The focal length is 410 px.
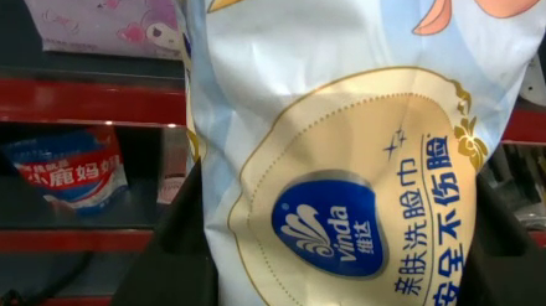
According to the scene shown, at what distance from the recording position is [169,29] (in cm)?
32.7

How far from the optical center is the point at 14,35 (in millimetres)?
366

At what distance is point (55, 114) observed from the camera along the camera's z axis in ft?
1.198

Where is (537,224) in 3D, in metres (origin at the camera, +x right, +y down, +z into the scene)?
(0.536, 0.146, 0.792)

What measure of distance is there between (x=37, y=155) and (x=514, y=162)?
87.8 cm

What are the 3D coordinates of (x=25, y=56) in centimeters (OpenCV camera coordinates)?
(-21.3, -8.4, 35.7)

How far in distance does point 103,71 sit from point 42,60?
53mm

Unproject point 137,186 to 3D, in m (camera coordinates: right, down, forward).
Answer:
(-0.247, 0.062, 0.750)

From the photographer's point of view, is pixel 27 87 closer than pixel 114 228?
Yes

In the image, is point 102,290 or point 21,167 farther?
point 102,290

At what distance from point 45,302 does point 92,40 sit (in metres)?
0.867

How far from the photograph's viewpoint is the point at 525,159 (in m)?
0.844

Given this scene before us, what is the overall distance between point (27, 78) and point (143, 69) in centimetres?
9.3

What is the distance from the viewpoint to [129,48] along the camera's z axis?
13.65 inches

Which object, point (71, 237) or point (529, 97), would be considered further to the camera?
point (71, 237)

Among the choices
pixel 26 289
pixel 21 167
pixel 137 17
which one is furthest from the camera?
pixel 26 289

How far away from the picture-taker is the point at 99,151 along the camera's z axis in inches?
25.00

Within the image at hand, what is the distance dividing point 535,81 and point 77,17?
1.370 feet

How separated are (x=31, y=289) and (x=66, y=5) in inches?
35.41

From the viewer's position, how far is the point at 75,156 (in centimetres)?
62.3

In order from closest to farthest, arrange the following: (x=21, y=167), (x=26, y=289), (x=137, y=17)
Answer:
(x=137, y=17)
(x=21, y=167)
(x=26, y=289)

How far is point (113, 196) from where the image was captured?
2.406ft

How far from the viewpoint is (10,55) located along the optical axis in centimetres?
35.6
